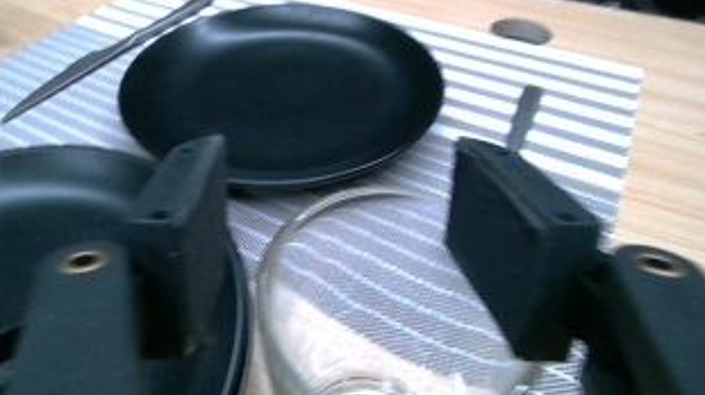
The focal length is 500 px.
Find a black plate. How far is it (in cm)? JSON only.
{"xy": [299, 78], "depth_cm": 35.5}
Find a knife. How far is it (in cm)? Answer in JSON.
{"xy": [94, 60], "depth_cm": 39.5}
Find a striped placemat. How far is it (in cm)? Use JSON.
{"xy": [578, 137], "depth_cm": 31.2}
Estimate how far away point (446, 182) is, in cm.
28.6
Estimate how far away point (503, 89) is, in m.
0.35
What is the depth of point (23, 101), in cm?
35.6
